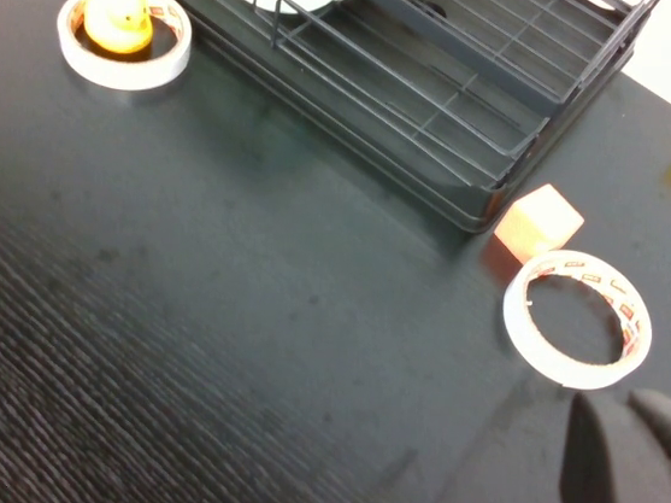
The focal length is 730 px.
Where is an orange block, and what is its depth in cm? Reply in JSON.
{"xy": [541, 221], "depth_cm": 49.9}
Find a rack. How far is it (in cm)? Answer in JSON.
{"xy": [466, 57], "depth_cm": 43.7}
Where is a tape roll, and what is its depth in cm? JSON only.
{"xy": [576, 374], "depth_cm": 46.3}
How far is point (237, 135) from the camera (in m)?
0.53
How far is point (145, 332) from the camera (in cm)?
43.4
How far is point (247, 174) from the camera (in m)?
0.51
